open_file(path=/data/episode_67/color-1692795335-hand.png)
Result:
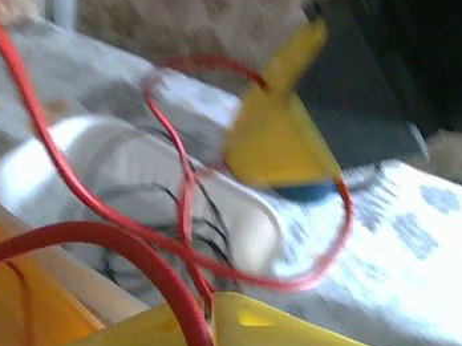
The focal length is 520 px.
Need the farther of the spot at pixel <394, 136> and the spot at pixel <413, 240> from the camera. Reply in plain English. In this photo, of the spot at pixel <394, 136> and the spot at pixel <413, 240>, the more distant one is the spot at pixel <413, 240>.
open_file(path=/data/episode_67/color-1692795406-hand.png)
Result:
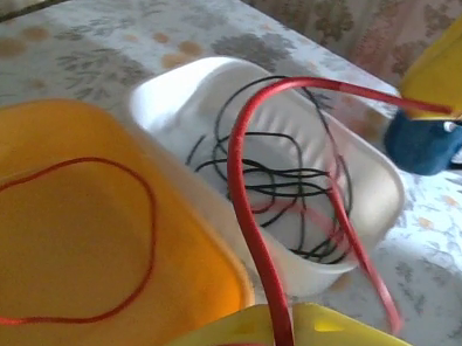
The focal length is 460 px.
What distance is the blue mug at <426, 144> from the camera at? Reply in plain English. From the lens, the blue mug at <426, 144> is about 18.7 in away.
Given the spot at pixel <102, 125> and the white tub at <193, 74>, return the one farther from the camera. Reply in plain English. Of the spot at pixel <102, 125> and the white tub at <193, 74>, the one farther from the camera is the white tub at <193, 74>.
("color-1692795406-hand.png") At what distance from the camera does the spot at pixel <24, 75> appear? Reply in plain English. The spot at pixel <24, 75> has a depth from the camera of 18.9 in.
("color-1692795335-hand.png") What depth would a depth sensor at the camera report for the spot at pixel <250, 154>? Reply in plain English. The z-distance from the camera to the spot at pixel <250, 154> is 7.4 in.
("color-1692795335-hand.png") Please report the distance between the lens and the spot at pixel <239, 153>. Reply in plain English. The depth of the spot at pixel <239, 153> is 7.4 in.
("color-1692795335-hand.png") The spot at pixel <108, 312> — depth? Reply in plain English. From where the picture was taken, the spot at pixel <108, 312> is about 14.5 in away.
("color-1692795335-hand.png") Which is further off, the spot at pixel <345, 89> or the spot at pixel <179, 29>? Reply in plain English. Of the two, the spot at pixel <345, 89> and the spot at pixel <179, 29>, the farther is the spot at pixel <179, 29>.
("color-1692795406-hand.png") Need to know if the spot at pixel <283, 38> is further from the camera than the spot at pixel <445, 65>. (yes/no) yes
